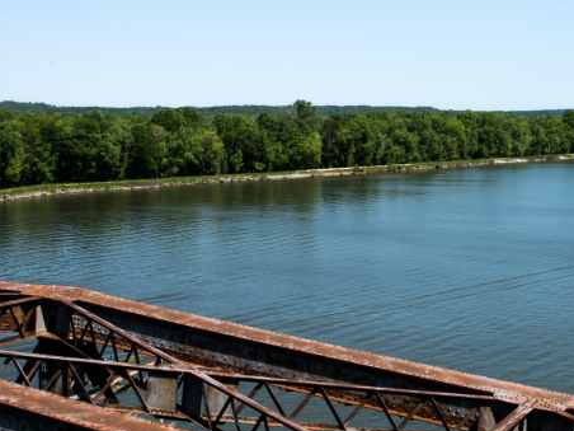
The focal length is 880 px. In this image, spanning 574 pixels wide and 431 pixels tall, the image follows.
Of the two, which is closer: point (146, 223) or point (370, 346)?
point (370, 346)

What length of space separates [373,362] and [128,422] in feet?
11.1

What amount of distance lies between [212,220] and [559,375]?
156ft

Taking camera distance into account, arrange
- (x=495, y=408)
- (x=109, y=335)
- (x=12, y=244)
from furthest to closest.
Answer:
(x=12, y=244)
(x=109, y=335)
(x=495, y=408)

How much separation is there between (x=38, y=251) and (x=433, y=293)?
27.6m

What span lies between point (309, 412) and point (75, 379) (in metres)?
16.4

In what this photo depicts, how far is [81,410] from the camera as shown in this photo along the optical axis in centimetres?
758

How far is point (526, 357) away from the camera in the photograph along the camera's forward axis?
3095 cm

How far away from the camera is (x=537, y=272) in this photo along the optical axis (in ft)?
156

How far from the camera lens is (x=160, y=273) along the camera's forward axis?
163 feet

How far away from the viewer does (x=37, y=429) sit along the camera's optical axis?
7.55m

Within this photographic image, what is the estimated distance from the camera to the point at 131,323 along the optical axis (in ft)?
40.5

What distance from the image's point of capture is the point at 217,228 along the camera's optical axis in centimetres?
6875

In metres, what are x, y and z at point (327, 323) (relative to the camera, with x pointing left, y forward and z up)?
(-1.75, 36.79, -4.46)

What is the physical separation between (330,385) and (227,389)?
137cm

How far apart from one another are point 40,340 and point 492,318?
2726cm

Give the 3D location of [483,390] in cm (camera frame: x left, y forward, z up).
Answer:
(-209, 923, -186)

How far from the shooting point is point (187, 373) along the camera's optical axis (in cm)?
960

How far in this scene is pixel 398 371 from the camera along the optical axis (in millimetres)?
9640

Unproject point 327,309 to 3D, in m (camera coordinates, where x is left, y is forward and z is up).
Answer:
(-1.88, 39.57, -4.18)

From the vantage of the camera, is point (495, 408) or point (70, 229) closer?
point (495, 408)

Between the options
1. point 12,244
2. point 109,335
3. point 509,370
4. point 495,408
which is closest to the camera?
point 495,408
